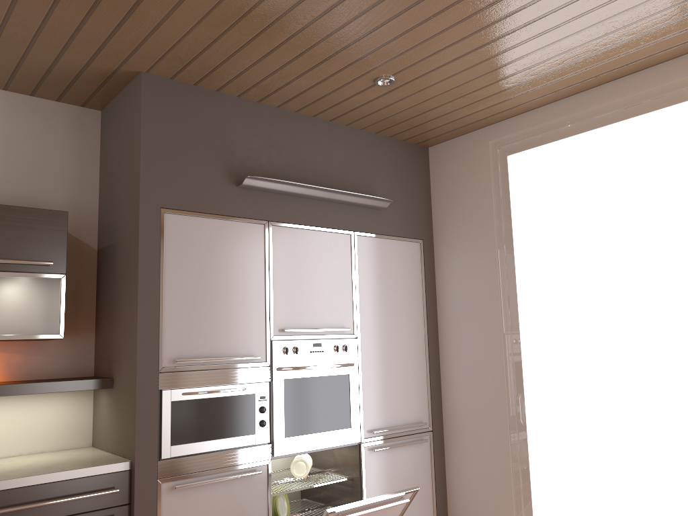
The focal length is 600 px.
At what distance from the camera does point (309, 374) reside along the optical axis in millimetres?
3223

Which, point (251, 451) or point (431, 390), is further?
point (431, 390)

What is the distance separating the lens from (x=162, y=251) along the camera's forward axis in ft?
9.16

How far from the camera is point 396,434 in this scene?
3574 millimetres

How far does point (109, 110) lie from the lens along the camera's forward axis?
3186mm

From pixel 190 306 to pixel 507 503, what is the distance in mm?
2137

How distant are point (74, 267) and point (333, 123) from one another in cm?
165

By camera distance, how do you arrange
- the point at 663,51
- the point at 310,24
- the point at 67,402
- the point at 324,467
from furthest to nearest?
the point at 324,467 > the point at 67,402 > the point at 663,51 > the point at 310,24

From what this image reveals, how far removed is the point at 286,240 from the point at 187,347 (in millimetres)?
803

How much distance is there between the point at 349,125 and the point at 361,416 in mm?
1731

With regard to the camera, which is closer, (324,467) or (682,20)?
(682,20)

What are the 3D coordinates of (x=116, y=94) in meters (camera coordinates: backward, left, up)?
(-3.09, 1.18, 0.85)

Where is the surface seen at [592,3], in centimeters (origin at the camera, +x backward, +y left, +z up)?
(-238, -99, 102)

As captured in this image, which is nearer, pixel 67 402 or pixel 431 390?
pixel 67 402

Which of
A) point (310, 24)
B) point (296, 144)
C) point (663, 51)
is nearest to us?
point (310, 24)

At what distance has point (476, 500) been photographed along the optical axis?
3603 millimetres

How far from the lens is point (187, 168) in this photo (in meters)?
2.92

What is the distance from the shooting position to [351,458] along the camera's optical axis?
3.44 metres

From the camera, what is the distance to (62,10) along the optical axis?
7.58 ft

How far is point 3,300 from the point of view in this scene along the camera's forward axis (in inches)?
103

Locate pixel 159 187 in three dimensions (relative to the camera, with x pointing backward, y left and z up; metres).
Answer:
(-2.82, 0.87, 0.34)

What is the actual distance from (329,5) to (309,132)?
115cm

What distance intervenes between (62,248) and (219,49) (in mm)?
1174
